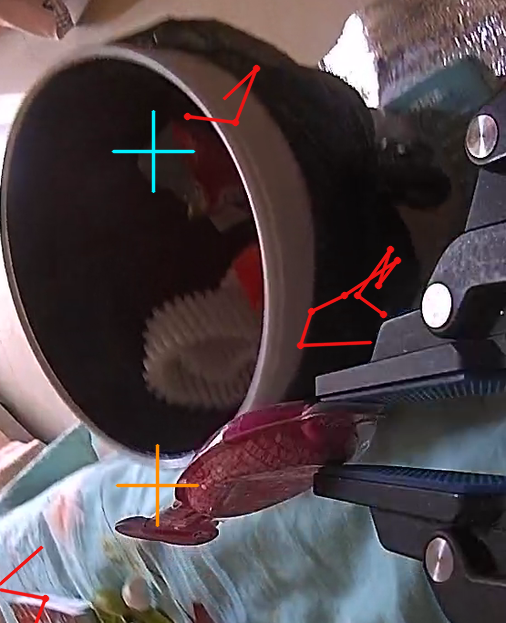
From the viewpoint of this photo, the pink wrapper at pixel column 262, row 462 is 11.6 cm away.
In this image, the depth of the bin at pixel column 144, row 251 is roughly 35.1 cm.
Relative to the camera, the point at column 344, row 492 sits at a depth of 10.4 cm.
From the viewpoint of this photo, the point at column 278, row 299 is 19.0 cm away.
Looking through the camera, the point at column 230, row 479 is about 11.9 cm away.
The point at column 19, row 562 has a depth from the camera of 53.3 cm.
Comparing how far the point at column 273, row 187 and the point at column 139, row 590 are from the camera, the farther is the point at column 139, row 590.
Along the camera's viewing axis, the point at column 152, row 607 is 34.3 cm out.
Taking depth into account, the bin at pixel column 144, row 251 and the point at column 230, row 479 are 25.2 cm apart.
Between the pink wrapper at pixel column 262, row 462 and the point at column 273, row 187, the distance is 10.3 cm.
